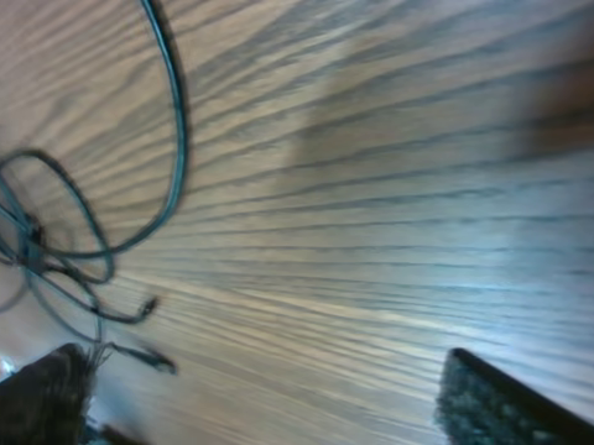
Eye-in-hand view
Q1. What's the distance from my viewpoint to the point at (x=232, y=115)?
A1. 5.9 inches.

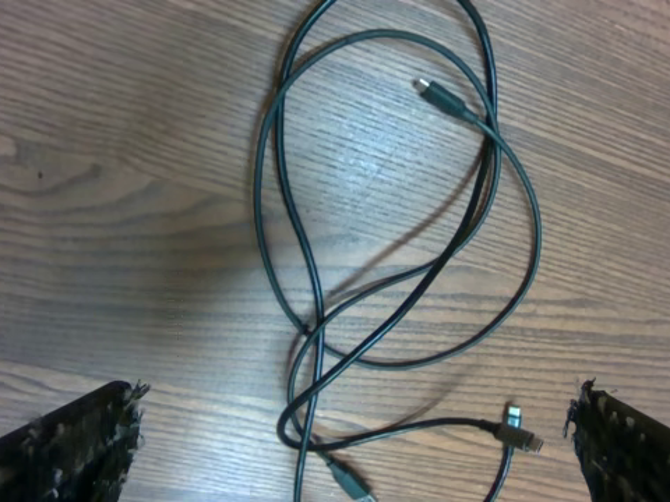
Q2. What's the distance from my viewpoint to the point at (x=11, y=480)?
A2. 2.6 inches.

